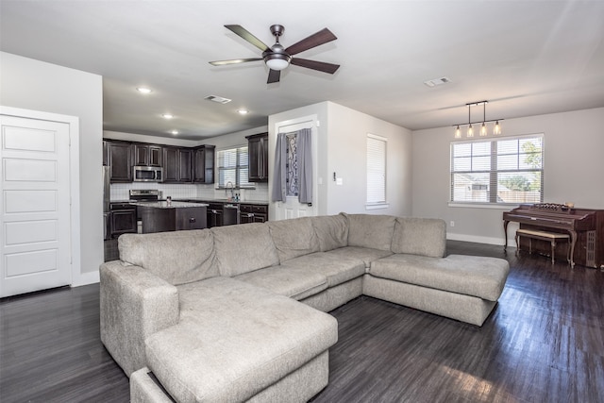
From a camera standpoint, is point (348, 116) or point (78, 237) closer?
point (78, 237)

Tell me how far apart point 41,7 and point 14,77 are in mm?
1392

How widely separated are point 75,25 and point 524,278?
584cm

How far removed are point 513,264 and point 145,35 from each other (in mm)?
5832

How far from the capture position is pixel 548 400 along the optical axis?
5.78 feet

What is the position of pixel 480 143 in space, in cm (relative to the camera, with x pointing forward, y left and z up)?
(679, -396, 127)

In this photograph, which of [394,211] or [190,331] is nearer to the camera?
[190,331]

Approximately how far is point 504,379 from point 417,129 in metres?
6.59

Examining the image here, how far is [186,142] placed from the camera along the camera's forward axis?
30.8 feet

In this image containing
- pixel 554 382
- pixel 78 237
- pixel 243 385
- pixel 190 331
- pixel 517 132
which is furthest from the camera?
pixel 517 132

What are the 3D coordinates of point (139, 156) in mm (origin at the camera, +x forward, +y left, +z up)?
(7848, 4165, 1159)

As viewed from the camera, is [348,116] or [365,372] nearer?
[365,372]

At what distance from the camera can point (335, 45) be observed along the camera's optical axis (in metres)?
3.15

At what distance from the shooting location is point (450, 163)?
7207 millimetres

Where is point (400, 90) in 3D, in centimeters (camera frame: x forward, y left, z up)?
(456, -147, 166)

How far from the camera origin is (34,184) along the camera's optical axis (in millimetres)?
3508

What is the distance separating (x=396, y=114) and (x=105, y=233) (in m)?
6.85

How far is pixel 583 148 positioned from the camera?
5586mm

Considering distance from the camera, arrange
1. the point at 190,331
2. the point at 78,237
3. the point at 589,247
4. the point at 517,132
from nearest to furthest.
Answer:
the point at 190,331
the point at 78,237
the point at 589,247
the point at 517,132

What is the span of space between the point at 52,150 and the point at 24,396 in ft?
9.30

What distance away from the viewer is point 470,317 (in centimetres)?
269

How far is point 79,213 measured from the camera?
381 centimetres

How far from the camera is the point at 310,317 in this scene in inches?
70.0
